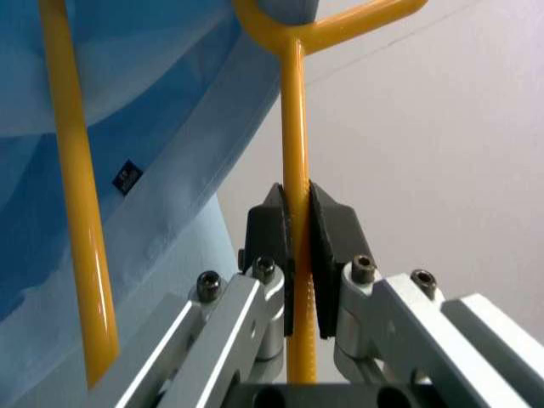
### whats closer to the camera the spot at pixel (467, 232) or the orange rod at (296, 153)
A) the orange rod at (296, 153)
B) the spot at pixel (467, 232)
A) the orange rod at (296, 153)

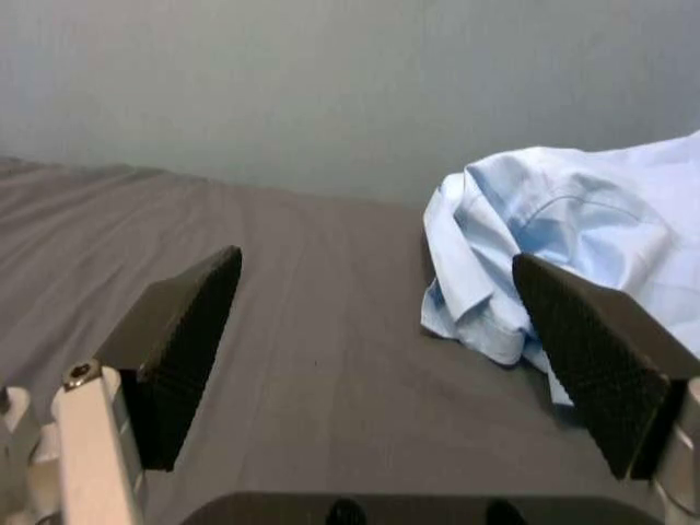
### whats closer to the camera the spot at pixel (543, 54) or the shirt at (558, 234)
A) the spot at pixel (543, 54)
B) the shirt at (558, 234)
B) the shirt at (558, 234)

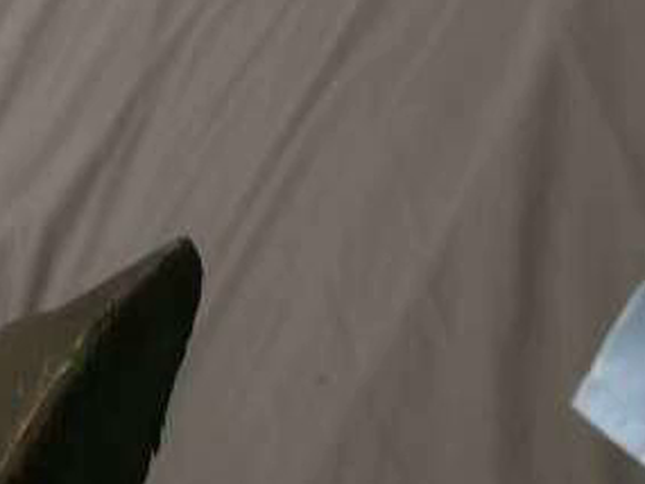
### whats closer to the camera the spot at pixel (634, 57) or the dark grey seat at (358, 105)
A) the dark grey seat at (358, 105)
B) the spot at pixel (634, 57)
B) the spot at pixel (634, 57)

